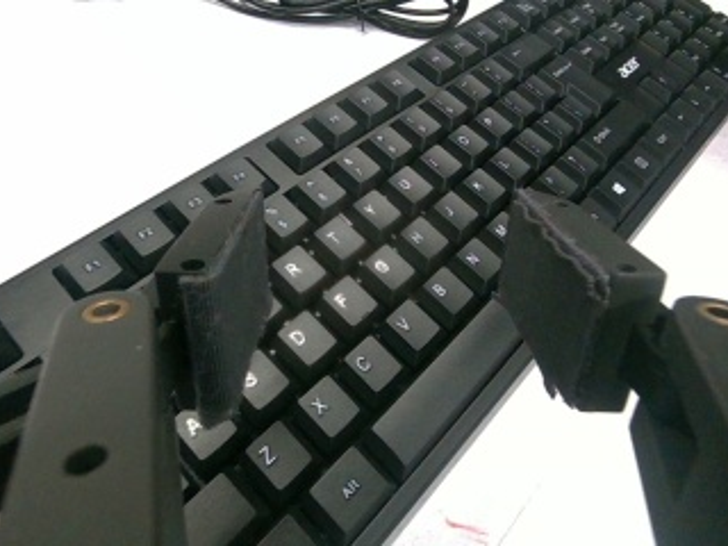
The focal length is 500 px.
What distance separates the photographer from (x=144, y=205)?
16.2 centimetres

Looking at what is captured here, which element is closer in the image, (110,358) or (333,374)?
(110,358)

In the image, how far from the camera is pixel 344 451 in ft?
0.451

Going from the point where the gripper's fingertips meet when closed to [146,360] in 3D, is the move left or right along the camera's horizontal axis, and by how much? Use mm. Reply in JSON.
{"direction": "left", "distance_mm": 32}

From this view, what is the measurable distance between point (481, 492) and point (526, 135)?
144 millimetres

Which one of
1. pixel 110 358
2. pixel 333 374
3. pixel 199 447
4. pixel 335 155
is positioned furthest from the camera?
pixel 335 155

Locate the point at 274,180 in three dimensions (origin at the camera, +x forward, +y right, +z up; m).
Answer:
(0.179, -0.033, 0.034)

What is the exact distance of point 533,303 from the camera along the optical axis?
0.101 meters

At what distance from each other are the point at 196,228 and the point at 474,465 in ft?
0.383

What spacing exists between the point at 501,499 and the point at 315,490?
63mm

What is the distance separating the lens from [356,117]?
0.203m

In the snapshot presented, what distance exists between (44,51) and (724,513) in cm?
27.6

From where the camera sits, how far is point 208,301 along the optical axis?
0.078 m

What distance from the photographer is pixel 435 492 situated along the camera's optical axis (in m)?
0.151

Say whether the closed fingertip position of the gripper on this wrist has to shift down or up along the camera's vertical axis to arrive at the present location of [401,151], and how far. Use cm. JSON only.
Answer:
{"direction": "up", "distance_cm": 4.3}

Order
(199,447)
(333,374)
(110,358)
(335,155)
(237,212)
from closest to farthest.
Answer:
(110,358), (237,212), (199,447), (333,374), (335,155)

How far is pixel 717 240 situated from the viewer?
232mm

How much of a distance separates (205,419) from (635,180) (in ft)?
0.671

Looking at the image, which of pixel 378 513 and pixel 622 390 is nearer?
pixel 622 390

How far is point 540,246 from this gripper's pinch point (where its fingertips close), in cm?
3.4

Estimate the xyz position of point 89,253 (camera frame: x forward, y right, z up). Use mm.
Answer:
(148, -84, 6)

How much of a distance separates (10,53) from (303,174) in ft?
0.487

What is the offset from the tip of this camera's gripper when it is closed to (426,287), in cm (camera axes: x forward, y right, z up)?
(5.7, 1.8, -1.0)

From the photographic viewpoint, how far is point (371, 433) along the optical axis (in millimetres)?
139

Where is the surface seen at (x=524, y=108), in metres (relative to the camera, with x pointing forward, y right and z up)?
(0.221, 0.071, 0.073)

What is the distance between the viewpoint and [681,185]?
247 millimetres

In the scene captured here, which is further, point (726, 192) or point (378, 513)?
point (726, 192)
